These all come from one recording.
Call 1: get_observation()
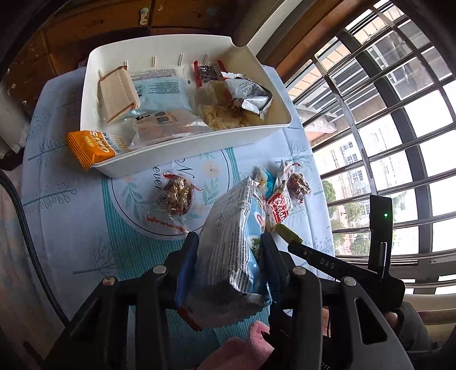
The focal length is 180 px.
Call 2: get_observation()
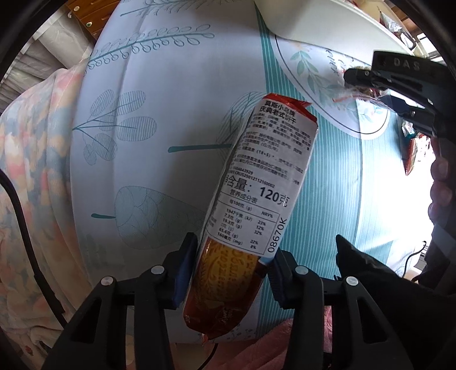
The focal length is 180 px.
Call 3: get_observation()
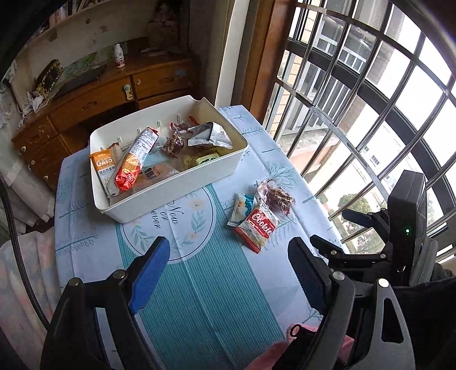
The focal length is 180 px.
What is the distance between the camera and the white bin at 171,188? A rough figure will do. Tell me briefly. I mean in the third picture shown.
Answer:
About 31cm from the camera.
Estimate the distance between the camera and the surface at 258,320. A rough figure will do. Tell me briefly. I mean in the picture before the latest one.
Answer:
It's roughly 17cm from the lens.
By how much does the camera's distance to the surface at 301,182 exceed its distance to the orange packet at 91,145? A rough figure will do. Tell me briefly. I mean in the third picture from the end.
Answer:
The surface at 301,182 sits 19cm further back.
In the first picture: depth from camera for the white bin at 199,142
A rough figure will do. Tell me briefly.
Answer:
22cm, roughly.
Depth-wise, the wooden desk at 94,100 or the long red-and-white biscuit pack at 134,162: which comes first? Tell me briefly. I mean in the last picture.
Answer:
The long red-and-white biscuit pack is nearer the lens.
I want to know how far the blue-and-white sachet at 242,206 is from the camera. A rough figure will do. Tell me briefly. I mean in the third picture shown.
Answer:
I'd estimate 35cm.
